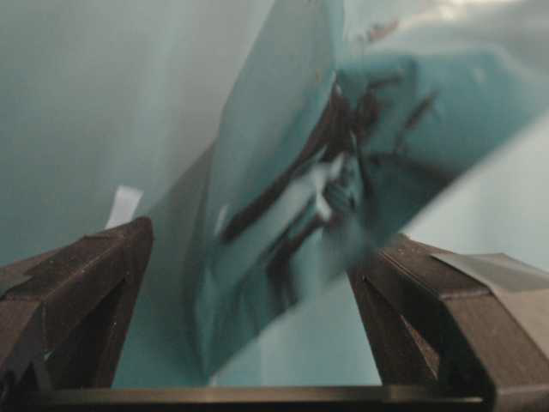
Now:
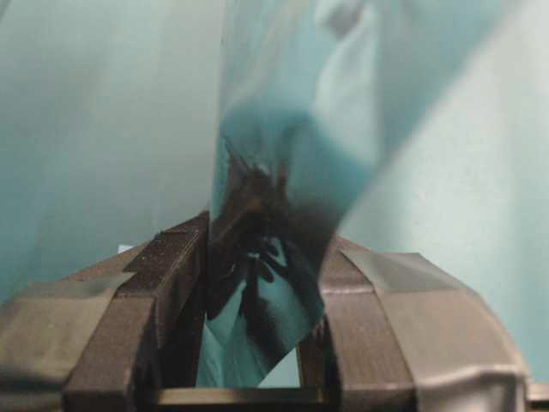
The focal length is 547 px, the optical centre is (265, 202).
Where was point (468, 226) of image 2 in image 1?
hidden
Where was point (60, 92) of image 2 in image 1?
[98, 85]
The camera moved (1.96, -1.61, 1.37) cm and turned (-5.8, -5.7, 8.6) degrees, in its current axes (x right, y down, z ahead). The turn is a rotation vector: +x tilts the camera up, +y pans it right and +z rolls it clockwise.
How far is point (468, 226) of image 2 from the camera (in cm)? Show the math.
Match in image 1: hidden, so can't triangulate
Estimated depth ≈ 16.5 cm
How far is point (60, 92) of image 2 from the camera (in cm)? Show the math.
Match in image 1: (98, 85)
Lens distortion: small
Without the rotation = (98, 85) rotated by (5.8, 5.7, -8.6) degrees = (133, 52)
Shift in x = 133 - 60 = 73 px
Pixels from centre = 133 - 265 = -132 px
Depth = (focal length × move right - pixels from centre × move ahead) / shift = (547 × 1.96 - (-132) × 1.37) / 73 = (1072.12 - (-180.84)) / 73 = 1252.96 / 73 = 17.2 cm
